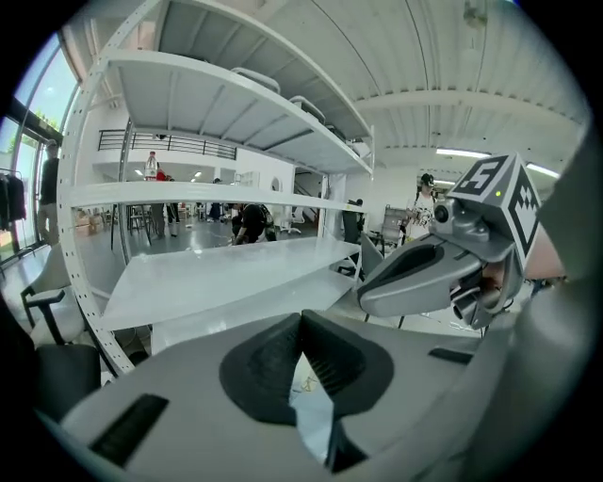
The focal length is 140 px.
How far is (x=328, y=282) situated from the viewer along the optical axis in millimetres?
1584

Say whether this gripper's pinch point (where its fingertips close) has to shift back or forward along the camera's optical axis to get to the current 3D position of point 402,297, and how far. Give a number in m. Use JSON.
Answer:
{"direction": "back", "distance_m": 0.025}

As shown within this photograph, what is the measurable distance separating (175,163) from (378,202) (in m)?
7.821

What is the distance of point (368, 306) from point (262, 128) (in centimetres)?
97.6

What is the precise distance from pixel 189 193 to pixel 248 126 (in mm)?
633

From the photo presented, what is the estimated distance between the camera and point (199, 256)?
76.4 cm

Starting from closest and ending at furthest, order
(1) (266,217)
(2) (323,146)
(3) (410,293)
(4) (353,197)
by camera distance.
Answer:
(3) (410,293), (2) (323,146), (1) (266,217), (4) (353,197)

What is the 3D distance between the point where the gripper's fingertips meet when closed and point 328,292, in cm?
141.1

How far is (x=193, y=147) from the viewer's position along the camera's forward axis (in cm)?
431.7

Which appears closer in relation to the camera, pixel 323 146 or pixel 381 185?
pixel 323 146

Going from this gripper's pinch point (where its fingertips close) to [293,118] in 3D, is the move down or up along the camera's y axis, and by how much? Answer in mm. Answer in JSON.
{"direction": "up", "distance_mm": 627}

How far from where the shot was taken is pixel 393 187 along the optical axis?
13.960 feet

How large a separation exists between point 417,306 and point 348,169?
158.9cm

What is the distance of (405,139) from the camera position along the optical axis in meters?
2.507

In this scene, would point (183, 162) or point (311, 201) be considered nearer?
point (311, 201)

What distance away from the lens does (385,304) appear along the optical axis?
0.092m

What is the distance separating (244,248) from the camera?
1.054 meters

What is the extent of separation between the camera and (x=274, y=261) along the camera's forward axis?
0.877 metres

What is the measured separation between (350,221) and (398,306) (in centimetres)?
190.3

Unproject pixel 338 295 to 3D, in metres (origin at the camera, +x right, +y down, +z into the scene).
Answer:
(0.387, 0.577, 1.358)

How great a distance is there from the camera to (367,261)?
1130mm

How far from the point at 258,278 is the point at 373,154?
1661mm

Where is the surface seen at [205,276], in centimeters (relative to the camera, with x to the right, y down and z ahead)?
(-43.2, 17.4, 57.1)

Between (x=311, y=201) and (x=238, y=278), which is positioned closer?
(x=238, y=278)

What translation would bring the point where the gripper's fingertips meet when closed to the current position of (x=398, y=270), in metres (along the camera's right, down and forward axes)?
(0.092, -0.020, 0.018)

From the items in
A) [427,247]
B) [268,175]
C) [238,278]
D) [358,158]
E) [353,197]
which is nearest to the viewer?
[427,247]

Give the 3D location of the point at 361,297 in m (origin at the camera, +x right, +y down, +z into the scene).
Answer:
(0.051, 0.049, 0.108)
